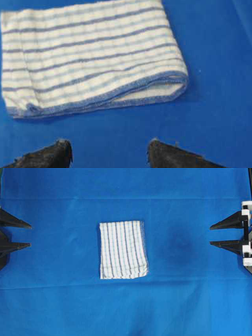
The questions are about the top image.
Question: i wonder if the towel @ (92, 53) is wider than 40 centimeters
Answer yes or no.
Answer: No.

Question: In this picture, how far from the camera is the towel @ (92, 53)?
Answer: It's roughly 434 millimeters from the lens.

